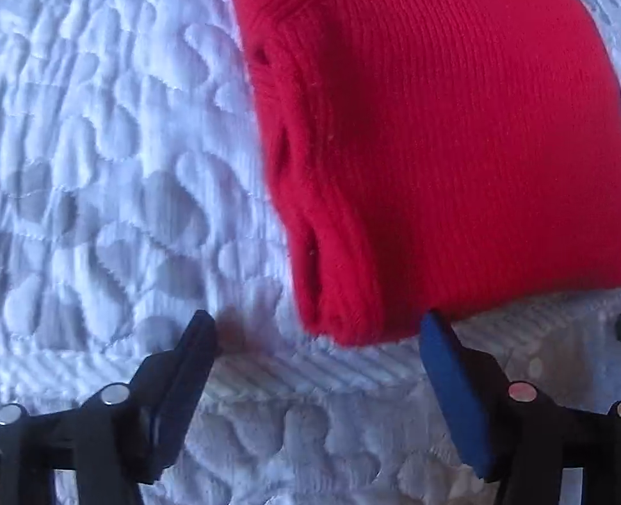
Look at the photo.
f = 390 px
Q: Find the distance between point (319, 386) and the camera. Tell me briefly.
A: 14.0 centimetres, roughly.
Q: How far back from the lens is point (552, 28)? Tell me briefly.
A: Looks like 16.3 centimetres.
Q: Which object lies further away from the lens, point (294, 38) or point (145, 153)? Tell me briefly.
A: Point (145, 153), by depth.
Q: If I'm looking through this camera, how far away is point (306, 190)? Tell me briefly.
A: Around 11.8 centimetres.
Q: point (72, 234) or point (503, 329) nearer to camera
Tell me briefly.
A: Closer: point (72, 234)
Q: how far apart point (306, 190) and point (319, 386)
Tell me briefly.
A: Approximately 7.2 centimetres.
Q: In three-dimensional space, how far apart are point (145, 153) and point (503, 329)? Tell me briefly.
A: About 17.3 centimetres, straight-line.
